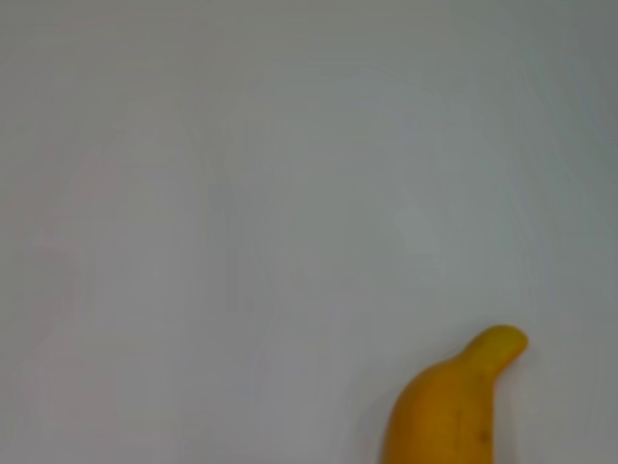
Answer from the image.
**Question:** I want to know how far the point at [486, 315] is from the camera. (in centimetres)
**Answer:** 25.4 centimetres

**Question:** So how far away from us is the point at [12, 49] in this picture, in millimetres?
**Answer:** 370 millimetres

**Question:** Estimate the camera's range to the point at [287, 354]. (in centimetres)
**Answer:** 24.6 centimetres

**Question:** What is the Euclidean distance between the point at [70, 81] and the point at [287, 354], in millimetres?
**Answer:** 214 millimetres

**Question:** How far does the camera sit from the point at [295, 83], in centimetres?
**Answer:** 34.2 centimetres

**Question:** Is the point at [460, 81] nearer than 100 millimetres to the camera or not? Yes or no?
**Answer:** no

